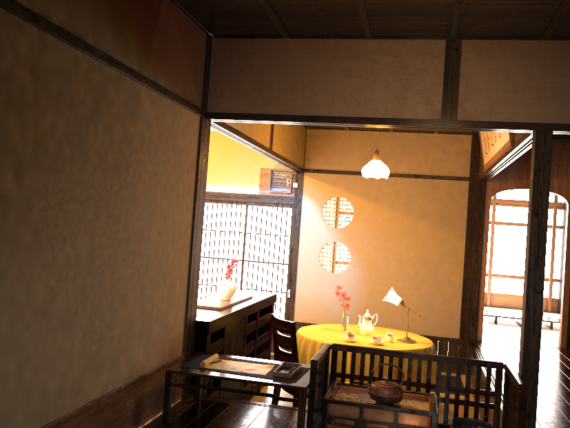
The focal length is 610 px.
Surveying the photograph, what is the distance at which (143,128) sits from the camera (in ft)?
11.4

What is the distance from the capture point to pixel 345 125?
4250mm

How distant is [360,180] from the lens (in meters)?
8.05

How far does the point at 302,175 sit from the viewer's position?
8.21 metres

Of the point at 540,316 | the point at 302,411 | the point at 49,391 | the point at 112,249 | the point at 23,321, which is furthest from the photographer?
the point at 540,316

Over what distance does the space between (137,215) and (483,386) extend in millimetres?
3941

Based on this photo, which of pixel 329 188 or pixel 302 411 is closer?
pixel 302 411

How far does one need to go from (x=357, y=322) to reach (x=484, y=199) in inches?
89.2

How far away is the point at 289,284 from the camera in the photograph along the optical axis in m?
8.20

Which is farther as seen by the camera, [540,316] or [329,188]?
[329,188]

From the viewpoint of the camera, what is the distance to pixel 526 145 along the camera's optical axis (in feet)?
15.4

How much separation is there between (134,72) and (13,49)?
976mm

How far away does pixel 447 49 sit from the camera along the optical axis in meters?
4.07

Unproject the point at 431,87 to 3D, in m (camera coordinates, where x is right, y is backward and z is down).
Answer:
(0.99, -4.09, -0.85)

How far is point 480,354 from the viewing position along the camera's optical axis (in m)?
6.85

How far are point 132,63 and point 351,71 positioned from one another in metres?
1.58

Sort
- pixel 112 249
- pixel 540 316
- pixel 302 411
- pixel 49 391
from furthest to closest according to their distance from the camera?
pixel 540 316
pixel 302 411
pixel 112 249
pixel 49 391

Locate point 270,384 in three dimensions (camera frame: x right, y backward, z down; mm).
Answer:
(-85, -3627, 1011)

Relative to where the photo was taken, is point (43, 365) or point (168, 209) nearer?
point (43, 365)

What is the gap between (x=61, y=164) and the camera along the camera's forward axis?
2712 mm

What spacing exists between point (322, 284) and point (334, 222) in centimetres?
421

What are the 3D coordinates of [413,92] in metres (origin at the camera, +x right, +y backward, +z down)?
(0.87, -4.11, -0.82)

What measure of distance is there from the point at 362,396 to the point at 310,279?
4377 mm
